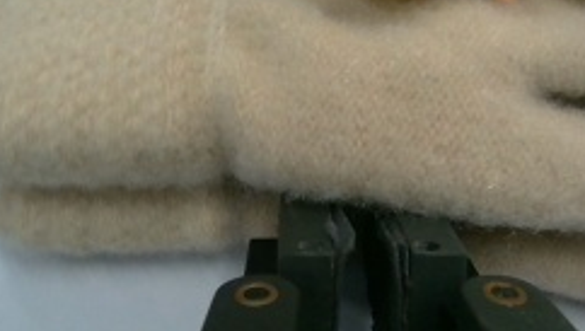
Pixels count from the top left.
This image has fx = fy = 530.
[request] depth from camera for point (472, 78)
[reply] Around 78 mm.
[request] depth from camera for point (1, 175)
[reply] Around 86 mm.
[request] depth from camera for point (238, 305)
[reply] Around 64 mm.
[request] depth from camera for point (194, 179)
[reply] Around 86 mm.
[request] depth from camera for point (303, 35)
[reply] Around 81 mm.
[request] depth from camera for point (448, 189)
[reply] Around 76 mm.
